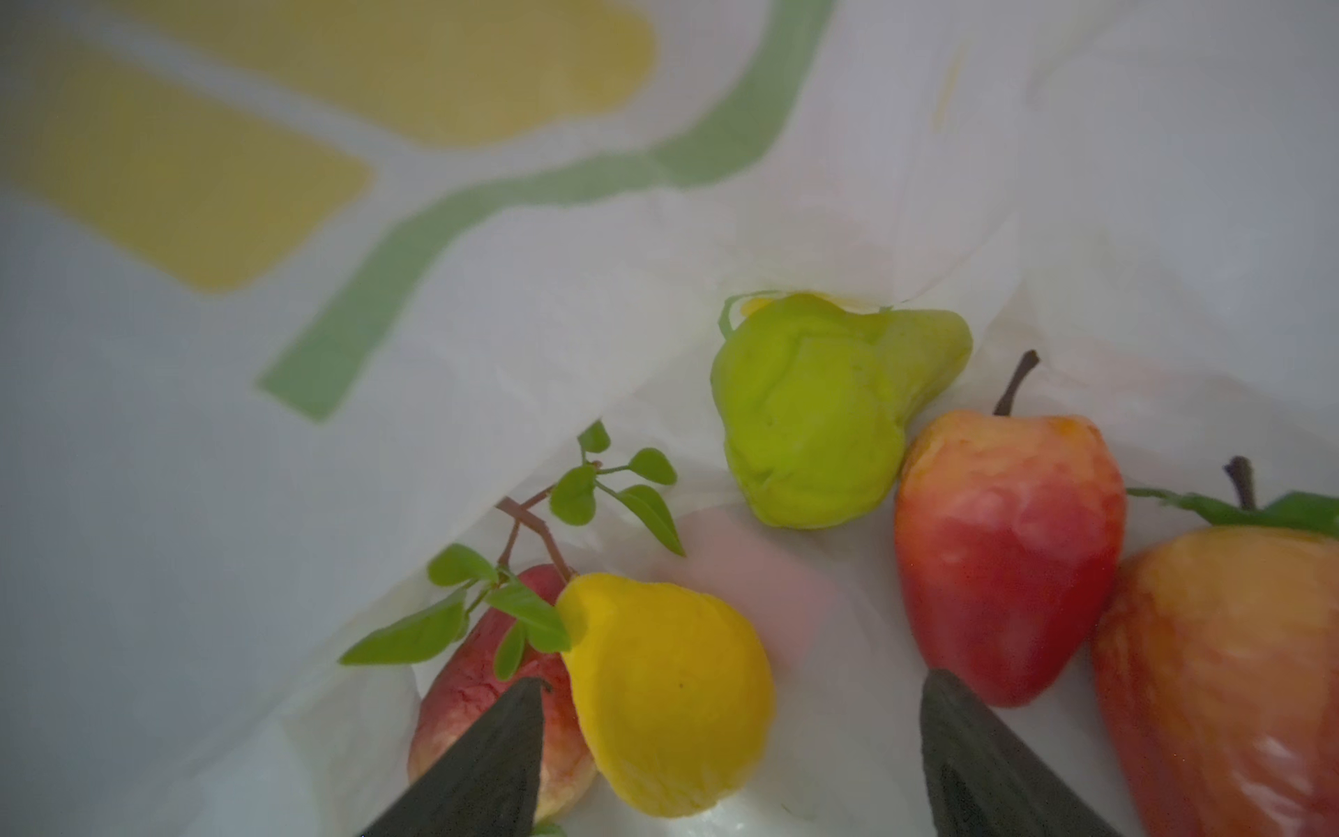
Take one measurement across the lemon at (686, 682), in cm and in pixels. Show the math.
Physical size ≈ 5.4 cm
Endpoints: (576, 709), (768, 663)
Size in pixels = sqrt((768 - 576)^2 + (709 - 663)^2) = 197 px
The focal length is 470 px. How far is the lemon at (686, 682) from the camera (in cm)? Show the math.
Distance = focal length * physical size / size in pixels = 470 * 5.4 / 197 = 12.9 cm
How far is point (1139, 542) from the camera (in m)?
0.135
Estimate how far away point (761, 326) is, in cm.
15.0
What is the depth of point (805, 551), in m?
0.161
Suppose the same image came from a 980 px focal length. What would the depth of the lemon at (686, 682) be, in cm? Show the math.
Distance = focal length * physical size / size in pixels = 980 * 5.4 / 197 = 26.9 cm
